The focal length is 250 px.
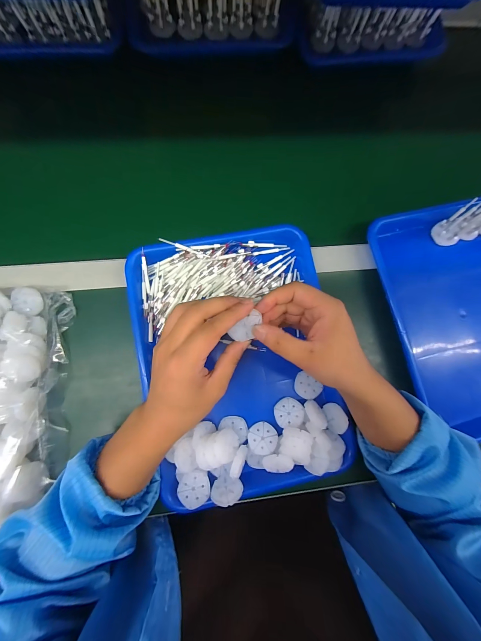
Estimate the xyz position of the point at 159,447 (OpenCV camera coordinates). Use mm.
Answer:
(-80, 126, 252)

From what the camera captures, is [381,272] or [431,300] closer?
[381,272]

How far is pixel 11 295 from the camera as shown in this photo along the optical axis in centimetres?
32.3

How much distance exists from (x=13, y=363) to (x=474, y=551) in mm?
514

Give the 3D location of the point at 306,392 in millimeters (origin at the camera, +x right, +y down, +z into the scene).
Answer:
(90, 97, 347)

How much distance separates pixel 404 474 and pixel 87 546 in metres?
0.314

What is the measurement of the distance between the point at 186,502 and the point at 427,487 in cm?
26.4

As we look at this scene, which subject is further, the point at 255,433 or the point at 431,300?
the point at 431,300

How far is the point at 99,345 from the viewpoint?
13.68 inches

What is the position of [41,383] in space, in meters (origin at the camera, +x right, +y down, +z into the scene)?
(-0.246, 0.078, 0.314)

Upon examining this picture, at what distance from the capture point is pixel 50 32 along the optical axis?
0.363 m

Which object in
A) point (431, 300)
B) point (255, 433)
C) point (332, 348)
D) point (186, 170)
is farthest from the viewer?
point (186, 170)

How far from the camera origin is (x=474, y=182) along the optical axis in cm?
117.4

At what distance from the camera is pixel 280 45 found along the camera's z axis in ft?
1.309

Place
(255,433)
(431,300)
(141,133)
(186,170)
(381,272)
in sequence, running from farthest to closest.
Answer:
(186,170)
(141,133)
(431,300)
(381,272)
(255,433)

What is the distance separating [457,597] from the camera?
0.202 meters

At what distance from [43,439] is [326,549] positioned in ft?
1.175

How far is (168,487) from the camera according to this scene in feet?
0.996

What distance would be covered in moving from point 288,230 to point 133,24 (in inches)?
15.00

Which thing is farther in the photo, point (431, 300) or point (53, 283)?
point (431, 300)

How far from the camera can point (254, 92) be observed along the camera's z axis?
0.502 meters

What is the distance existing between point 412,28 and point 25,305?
70.7cm

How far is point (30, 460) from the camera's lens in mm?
308
